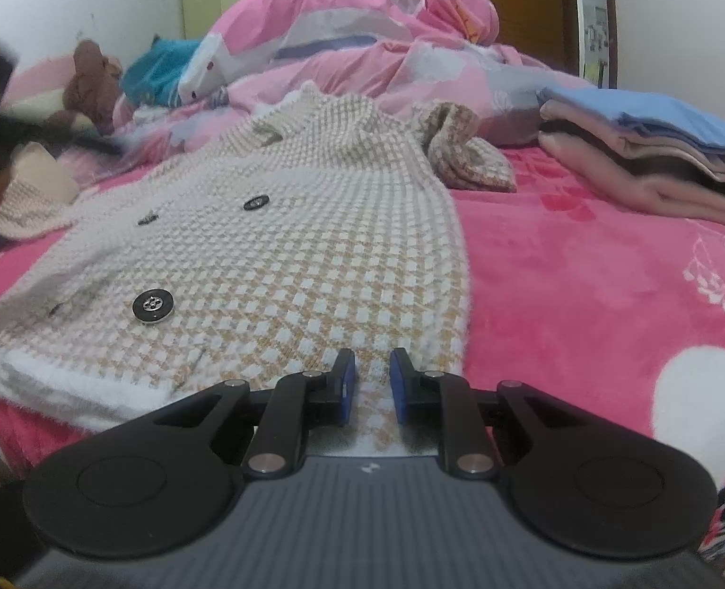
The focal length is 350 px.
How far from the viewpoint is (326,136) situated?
0.437 metres

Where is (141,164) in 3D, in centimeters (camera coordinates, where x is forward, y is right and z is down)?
(72.1, -56.1, -32.3)

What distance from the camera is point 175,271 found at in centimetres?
21.4

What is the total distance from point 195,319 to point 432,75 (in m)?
0.528

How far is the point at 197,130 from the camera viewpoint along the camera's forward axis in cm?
63.8

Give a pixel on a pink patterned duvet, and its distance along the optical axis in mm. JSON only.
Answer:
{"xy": [364, 38], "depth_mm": 595}

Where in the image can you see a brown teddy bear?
(91,82)

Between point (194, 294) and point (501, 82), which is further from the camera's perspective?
point (501, 82)

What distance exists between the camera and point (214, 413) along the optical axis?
7.4 centimetres

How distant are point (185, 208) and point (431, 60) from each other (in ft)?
1.509

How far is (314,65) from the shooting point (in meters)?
0.560

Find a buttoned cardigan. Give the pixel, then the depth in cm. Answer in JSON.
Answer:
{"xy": [289, 250], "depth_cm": 22.0}

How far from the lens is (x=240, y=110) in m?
0.622

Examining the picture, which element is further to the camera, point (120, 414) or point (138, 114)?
point (138, 114)

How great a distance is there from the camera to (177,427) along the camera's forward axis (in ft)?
0.215

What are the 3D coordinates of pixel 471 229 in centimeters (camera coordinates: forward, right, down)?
(23.6, 7.6, -4.5)

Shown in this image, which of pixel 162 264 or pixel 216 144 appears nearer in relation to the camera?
pixel 162 264

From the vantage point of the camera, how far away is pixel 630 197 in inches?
9.73

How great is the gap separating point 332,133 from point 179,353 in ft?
1.267

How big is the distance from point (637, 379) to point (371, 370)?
109 millimetres
